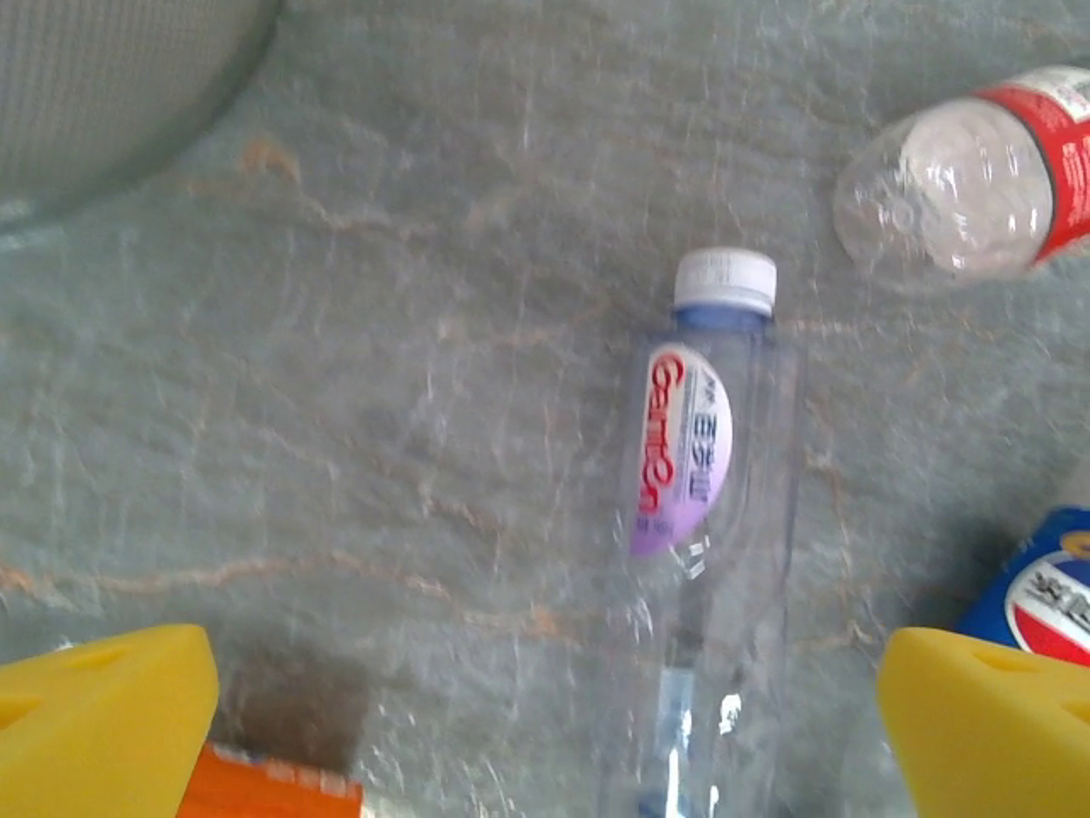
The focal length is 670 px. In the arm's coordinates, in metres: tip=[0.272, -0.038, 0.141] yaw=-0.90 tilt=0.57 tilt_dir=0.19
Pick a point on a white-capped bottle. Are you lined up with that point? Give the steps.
White-capped bottle: at (690, 442)
Going straight down, the gripper lands at: (436, 534)
Gap right in the image ≈ 0.066 m
Gap up in the image ≈ 0.030 m
Image right, in the arm's axes = (cos(yaw), sin(yaw)) = (cos(-0.90), sin(-0.90)) = (0.622, -0.783)
Image up, in the arm's axes = (-sin(yaw), cos(yaw)) = (0.783, 0.622)
Move = gap right × image right + gap up × image up = 0.066 × (0.622, -0.783) + 0.030 × (0.783, 0.622) = (0.065, -0.033) m
Goal = tip + move = (0.272, -0.038) + (0.065, -0.033) = (0.337, -0.071) m
Distance to move = √(0.065² + (-0.033)²) = 0.073 m
Lined up (within 0.02 m)? 0.073 ≥ 0.02, so no
